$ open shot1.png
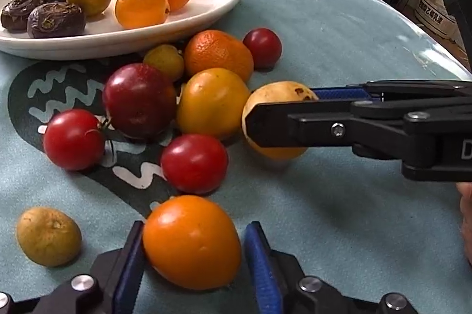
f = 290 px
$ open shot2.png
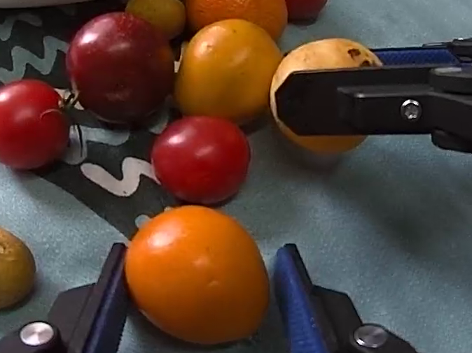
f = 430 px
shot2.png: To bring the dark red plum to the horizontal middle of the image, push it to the right.
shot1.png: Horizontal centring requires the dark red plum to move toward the right.
